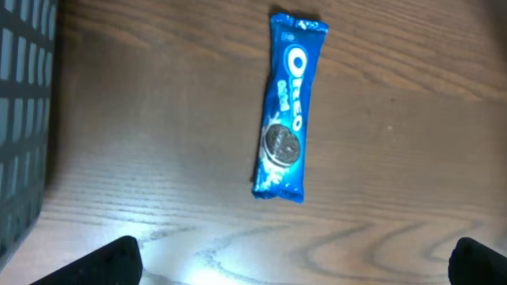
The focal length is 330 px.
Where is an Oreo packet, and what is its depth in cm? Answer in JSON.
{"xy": [298, 34], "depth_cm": 34.2}
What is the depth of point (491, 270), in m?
0.077
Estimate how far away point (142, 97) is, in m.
0.323
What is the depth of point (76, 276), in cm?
7.0
